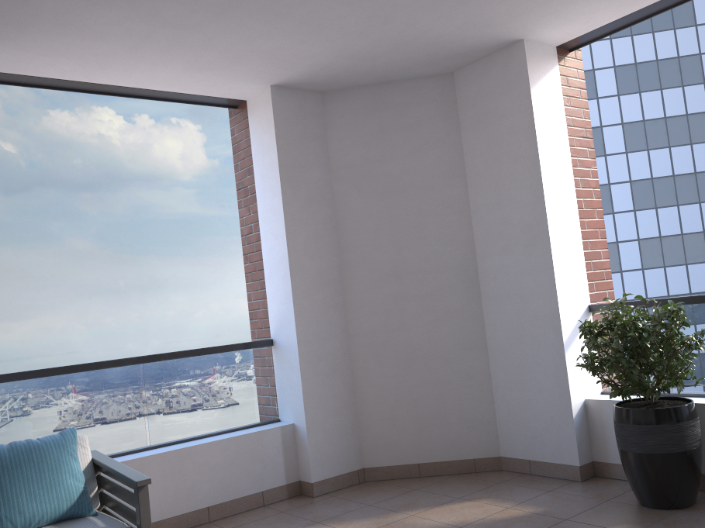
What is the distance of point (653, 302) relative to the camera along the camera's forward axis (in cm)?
425

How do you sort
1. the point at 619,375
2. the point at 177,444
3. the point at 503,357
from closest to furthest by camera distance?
1. the point at 619,375
2. the point at 177,444
3. the point at 503,357

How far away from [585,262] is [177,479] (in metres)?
3.02

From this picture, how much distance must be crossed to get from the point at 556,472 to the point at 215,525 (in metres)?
2.22

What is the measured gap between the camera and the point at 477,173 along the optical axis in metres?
4.92

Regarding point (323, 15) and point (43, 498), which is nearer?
point (43, 498)

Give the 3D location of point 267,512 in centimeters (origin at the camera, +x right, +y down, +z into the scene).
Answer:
(-55, 162, 447)

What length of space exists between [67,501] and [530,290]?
3.02m

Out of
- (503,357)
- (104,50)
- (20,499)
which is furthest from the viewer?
(503,357)

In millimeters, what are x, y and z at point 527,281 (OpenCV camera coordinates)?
(1174, 115, 4610)

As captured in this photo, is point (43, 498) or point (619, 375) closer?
point (43, 498)

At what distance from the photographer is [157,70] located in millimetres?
4414

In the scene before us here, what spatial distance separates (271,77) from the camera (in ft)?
15.6

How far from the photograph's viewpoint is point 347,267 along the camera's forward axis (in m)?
5.09

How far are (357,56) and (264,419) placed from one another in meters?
2.61

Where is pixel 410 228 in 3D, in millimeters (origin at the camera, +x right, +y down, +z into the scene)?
(427, -262, 5037)

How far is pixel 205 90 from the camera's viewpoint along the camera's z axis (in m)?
4.87

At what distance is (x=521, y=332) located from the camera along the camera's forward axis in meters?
4.67

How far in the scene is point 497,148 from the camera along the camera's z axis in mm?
4759

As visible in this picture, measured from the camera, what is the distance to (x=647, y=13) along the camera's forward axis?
4.33 meters

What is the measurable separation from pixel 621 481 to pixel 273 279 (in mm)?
2673

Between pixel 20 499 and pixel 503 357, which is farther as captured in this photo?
pixel 503 357

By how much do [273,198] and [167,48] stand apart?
1.29 metres
